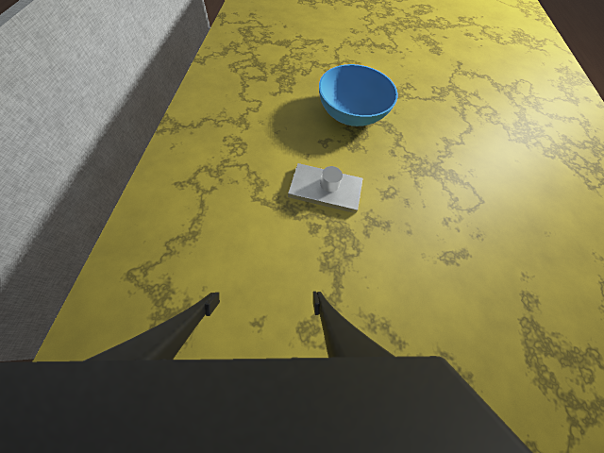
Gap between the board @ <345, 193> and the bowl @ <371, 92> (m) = 0.096 meters
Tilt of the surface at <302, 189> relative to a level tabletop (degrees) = 0°
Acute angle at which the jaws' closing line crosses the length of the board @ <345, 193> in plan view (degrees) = 14°
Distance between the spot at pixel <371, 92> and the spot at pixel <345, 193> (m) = 0.243 meters
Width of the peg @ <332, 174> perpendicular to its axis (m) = 0.030 meters
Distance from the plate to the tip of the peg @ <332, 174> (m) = 0.024 meters
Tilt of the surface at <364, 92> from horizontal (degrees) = 41°
